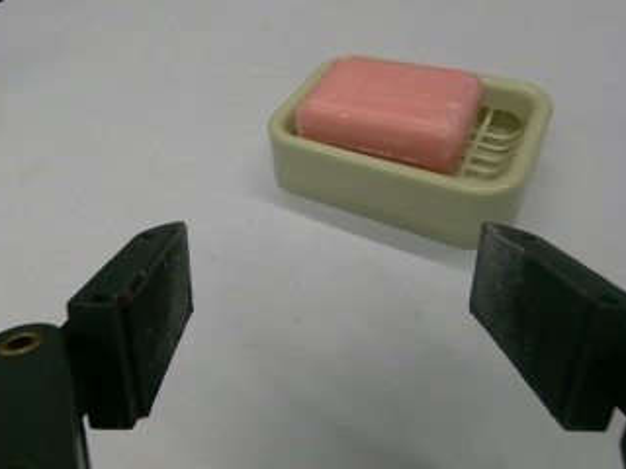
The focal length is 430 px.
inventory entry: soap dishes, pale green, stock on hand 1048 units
Give the 3D distance separating the cream soap dish at (431, 192) and the spot at (589, 176). I need it in centimeters. Round it. Digits only. 9
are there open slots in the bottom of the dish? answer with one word yes
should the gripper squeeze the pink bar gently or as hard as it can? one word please gently
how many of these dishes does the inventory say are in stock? the inventory lists 1048 units in stock.
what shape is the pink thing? a rectangular block with rounded edges
